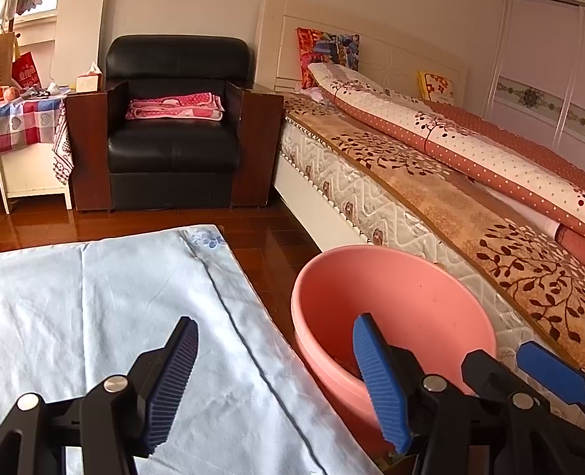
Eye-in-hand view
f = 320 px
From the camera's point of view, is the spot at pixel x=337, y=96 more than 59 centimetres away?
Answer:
Yes
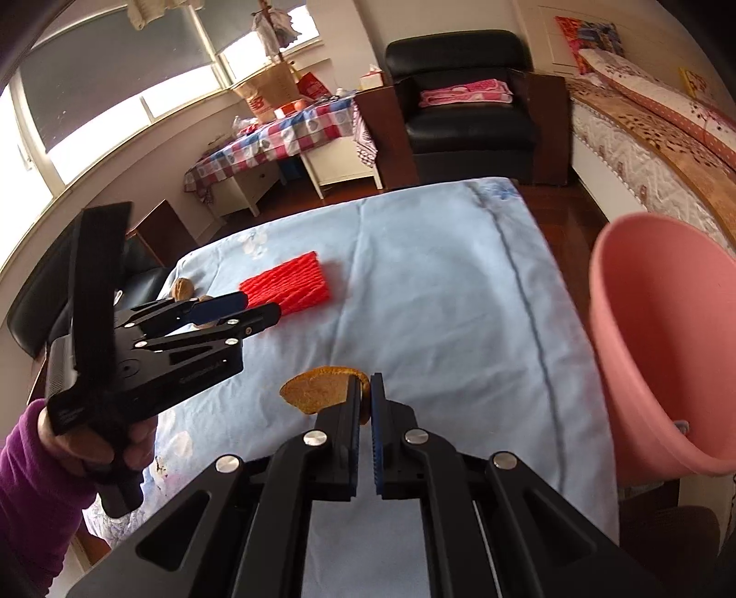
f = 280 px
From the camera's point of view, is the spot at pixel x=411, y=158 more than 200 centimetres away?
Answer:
No
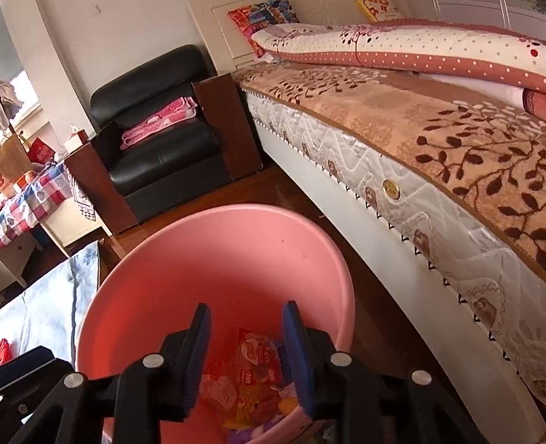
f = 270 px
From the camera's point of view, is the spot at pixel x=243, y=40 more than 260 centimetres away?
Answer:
No
